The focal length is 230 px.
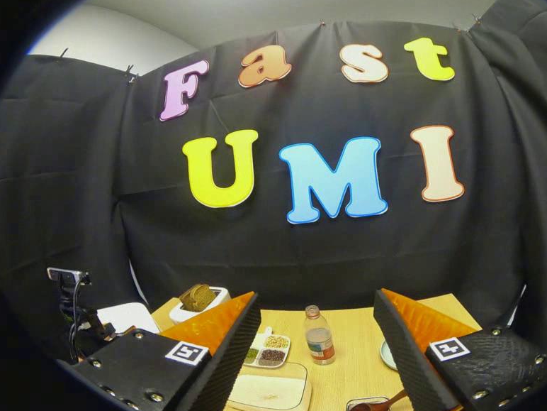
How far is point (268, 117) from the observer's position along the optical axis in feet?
2.67

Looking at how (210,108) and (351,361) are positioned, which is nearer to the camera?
(351,361)

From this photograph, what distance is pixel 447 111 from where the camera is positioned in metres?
0.61

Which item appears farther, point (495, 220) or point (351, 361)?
point (495, 220)

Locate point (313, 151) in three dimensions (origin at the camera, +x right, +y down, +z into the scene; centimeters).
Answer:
(13.7, -21.5, 76.9)

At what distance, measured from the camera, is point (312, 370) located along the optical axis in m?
0.43

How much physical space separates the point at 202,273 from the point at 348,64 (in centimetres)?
116.2

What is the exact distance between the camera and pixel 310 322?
0.43m

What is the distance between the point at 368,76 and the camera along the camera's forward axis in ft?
2.33

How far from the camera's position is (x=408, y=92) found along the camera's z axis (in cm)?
65.9

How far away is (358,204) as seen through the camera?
734 mm

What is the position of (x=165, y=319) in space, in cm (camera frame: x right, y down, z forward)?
(-44.9, 49.9, 71.8)

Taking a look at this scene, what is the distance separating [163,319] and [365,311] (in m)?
0.76

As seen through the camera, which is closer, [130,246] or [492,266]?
[492,266]

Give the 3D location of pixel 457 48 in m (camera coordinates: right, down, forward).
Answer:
(0.789, -0.833, 0.528)

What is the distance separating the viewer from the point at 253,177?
828 millimetres

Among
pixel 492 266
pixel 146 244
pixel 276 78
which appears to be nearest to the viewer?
pixel 492 266

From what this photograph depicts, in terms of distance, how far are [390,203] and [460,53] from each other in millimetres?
899

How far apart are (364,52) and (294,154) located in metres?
0.61

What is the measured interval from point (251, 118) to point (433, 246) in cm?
88.1

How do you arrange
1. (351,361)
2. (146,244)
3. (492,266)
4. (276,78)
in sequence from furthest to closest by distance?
(146,244)
(276,78)
(492,266)
(351,361)

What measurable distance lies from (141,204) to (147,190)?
3.30 inches

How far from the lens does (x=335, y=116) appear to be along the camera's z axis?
0.75 m
